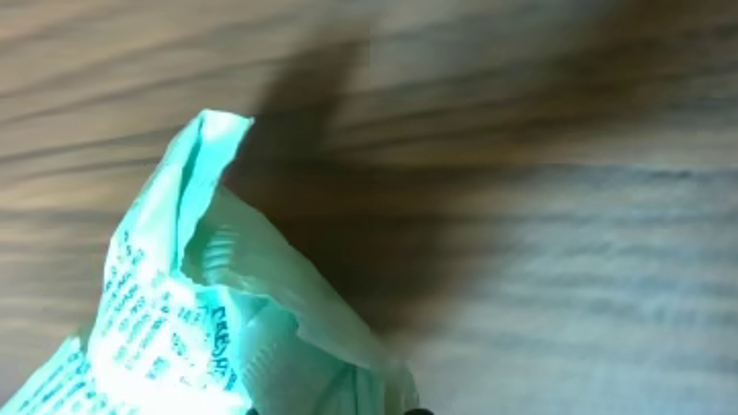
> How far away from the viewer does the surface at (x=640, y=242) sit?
105 mm
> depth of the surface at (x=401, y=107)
107 mm
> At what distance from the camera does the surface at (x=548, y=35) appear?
94 mm
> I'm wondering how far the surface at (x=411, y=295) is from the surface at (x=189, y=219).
47 mm
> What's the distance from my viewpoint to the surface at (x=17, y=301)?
173 mm
